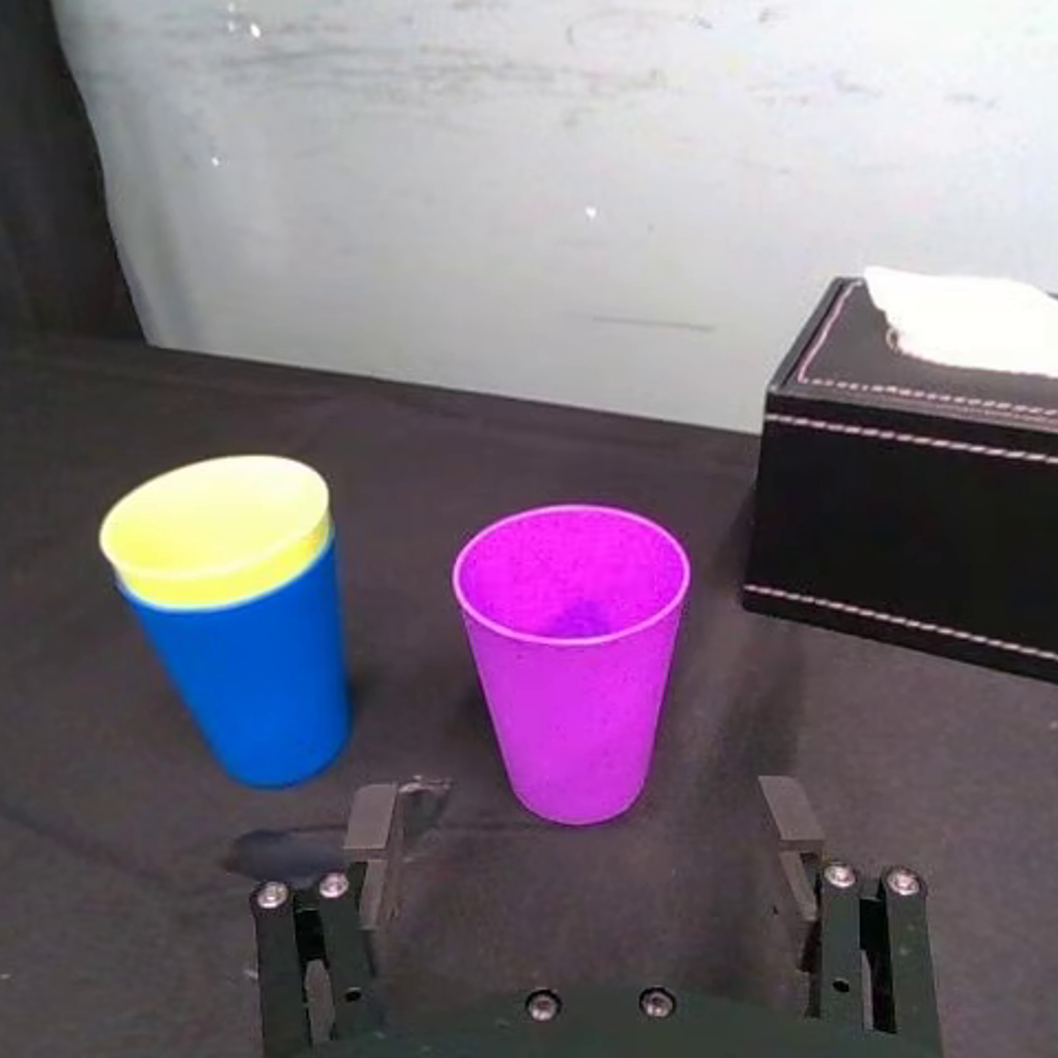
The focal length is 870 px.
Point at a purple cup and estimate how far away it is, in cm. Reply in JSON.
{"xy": [569, 594], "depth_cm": 27.6}
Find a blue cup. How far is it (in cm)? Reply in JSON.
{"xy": [256, 666], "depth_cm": 24.6}
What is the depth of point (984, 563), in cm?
28.9
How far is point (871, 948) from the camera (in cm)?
14.8
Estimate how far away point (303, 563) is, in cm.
24.0
